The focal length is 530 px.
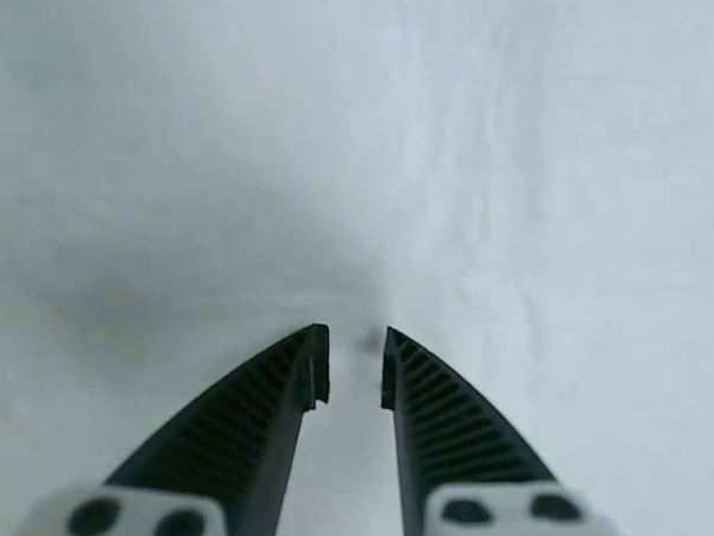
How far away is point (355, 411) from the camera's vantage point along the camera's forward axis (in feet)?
0.452

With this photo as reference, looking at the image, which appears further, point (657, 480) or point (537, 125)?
point (657, 480)

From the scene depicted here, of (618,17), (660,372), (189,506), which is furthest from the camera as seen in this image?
(660,372)

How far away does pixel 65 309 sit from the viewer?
0.430ft

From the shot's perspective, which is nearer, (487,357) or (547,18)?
(547,18)

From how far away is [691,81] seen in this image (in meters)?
0.110

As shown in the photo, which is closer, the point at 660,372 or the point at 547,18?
the point at 547,18

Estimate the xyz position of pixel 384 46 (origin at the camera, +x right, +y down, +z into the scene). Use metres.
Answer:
(0.006, -0.046, 0.110)

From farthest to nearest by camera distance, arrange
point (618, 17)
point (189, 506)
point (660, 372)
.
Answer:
point (660, 372) → point (618, 17) → point (189, 506)

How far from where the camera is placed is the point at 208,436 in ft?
0.306

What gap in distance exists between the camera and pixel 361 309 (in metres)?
0.129

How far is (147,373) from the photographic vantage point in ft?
0.446

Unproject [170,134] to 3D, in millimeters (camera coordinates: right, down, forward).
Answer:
(-41, -29, 117)

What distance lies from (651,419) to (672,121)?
7.3 centimetres

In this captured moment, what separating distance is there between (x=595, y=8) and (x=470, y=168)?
39 millimetres

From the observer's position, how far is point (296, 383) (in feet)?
0.373

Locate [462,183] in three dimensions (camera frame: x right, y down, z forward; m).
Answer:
(0.024, -0.019, 0.118)

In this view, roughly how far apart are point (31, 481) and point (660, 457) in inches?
6.71

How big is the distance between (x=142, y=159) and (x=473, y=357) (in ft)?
0.298

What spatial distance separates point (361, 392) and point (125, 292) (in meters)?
0.063

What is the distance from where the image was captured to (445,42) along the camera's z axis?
0.109 metres

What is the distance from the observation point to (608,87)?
11.1 cm

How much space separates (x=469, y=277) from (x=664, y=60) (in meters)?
0.060
